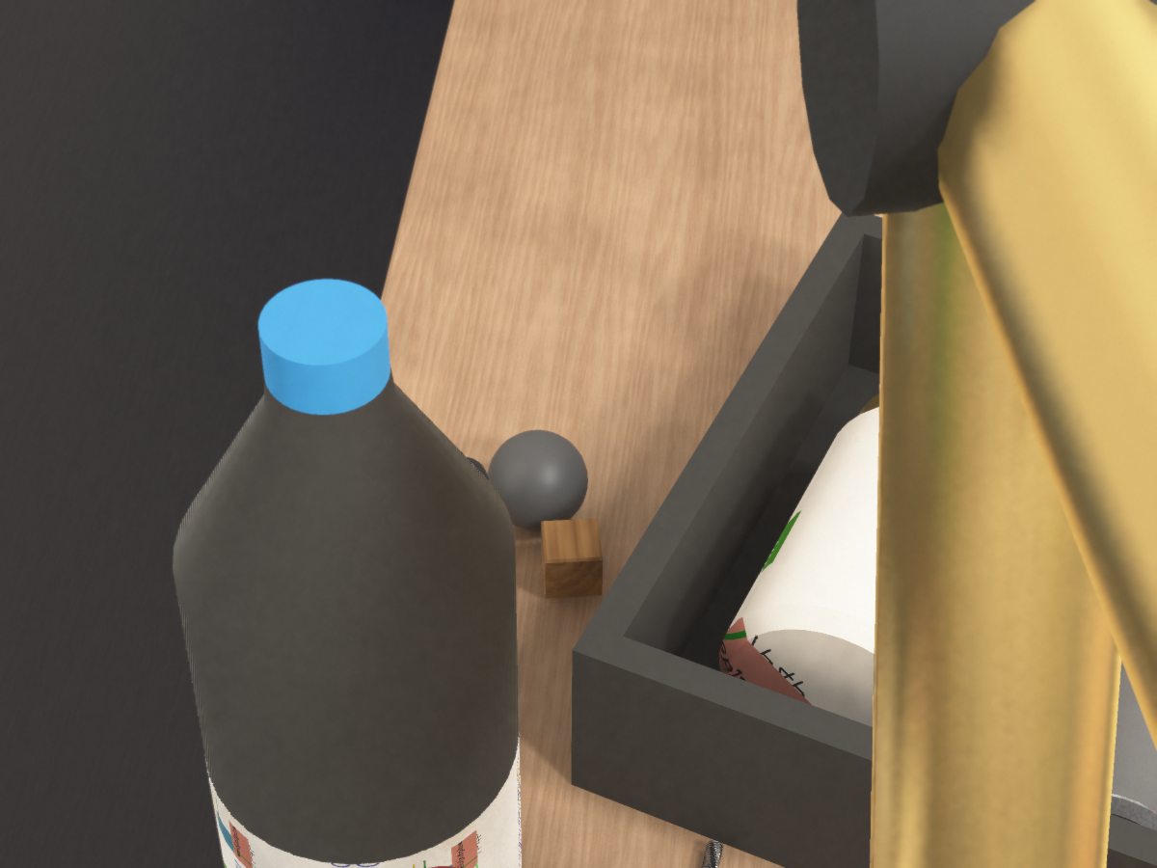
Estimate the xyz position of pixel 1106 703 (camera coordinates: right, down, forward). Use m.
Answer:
(0.118, 0.060, 0.517)

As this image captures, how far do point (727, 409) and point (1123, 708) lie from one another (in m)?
0.18

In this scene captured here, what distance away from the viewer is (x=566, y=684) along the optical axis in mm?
861

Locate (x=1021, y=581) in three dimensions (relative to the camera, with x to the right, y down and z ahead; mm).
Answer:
(94, 31, 491)

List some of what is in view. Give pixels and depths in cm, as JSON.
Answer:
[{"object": "bottle", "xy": [351, 615], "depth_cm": 55.9}]

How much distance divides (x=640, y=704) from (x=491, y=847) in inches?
5.58

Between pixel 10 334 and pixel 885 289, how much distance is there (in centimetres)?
181.5

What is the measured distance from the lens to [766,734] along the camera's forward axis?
75.9 centimetres

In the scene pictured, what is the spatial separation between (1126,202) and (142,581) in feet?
5.44

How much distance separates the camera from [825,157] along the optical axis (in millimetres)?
482

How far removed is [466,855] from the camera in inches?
25.04

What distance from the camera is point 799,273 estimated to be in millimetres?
1027

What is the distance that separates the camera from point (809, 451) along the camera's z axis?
3.097 ft

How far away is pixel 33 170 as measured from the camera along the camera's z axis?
2.38m

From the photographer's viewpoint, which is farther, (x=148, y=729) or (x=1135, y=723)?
(x=148, y=729)

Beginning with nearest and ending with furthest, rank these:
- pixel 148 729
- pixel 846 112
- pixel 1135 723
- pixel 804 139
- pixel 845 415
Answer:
pixel 846 112, pixel 1135 723, pixel 845 415, pixel 804 139, pixel 148 729

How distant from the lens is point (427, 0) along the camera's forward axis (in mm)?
2597

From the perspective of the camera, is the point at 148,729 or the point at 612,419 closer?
the point at 612,419
